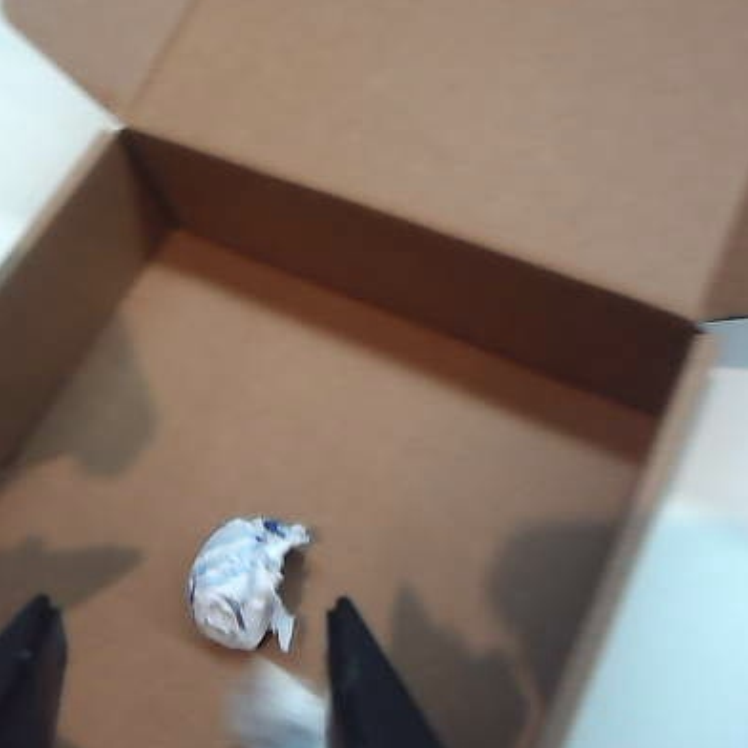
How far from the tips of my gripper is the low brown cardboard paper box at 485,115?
Close to 20.4 centimetres.
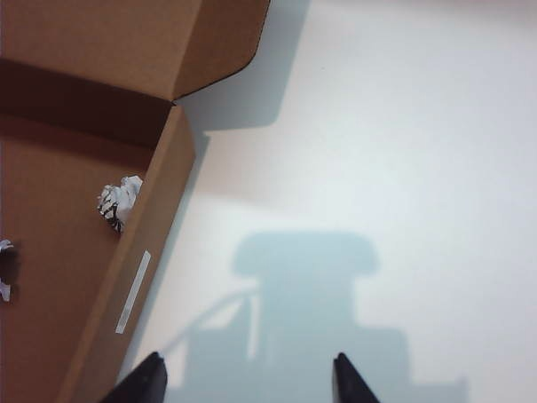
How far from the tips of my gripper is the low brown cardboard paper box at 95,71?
Close to 19.0 centimetres.
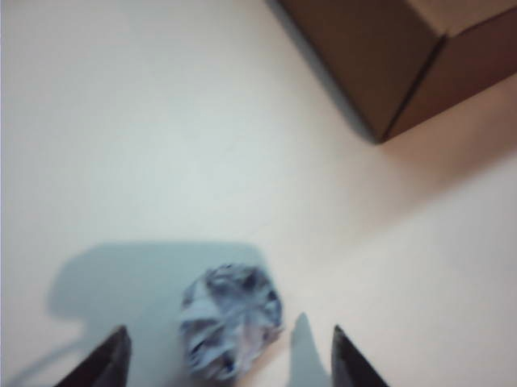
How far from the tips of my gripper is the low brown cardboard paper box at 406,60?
Close to 9.7 centimetres.
